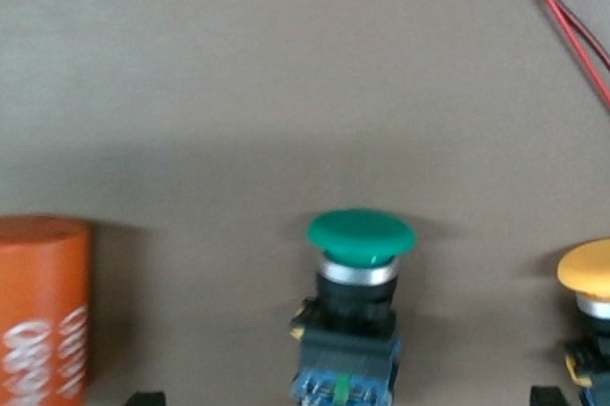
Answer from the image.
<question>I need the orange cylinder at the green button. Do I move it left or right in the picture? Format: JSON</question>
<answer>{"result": "right"}</answer>
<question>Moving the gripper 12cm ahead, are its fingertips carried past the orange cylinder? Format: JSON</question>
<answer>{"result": true}</answer>
